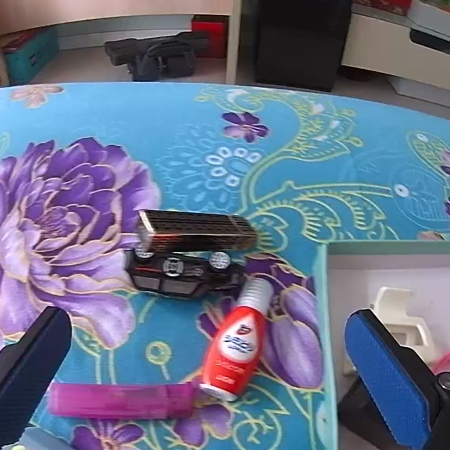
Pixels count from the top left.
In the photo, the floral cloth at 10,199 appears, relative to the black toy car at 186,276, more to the left.
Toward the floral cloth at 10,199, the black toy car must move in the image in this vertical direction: up.
